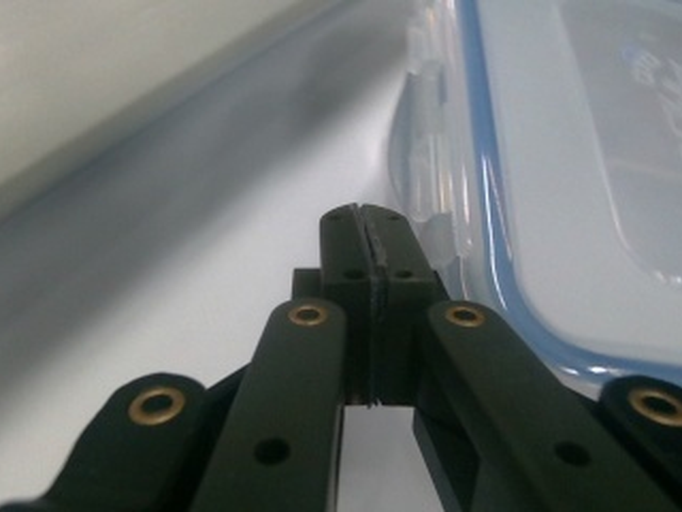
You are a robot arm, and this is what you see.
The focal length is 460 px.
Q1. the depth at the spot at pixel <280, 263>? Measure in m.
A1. The distance from the camera to the spot at pixel <280, 263> is 0.143 m.

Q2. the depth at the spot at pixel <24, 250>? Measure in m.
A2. The distance from the camera to the spot at pixel <24, 250> is 0.124 m.

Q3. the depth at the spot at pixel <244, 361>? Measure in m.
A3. The distance from the camera to the spot at pixel <244, 361> is 0.126 m.

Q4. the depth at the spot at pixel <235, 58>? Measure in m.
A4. The distance from the camera to the spot at pixel <235, 58> is 0.167 m.

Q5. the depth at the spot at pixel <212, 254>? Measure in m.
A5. The distance from the camera to the spot at pixel <212, 254> is 0.138 m.

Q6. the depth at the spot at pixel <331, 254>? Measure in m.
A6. The distance from the camera to the spot at pixel <331, 254> is 0.095 m.

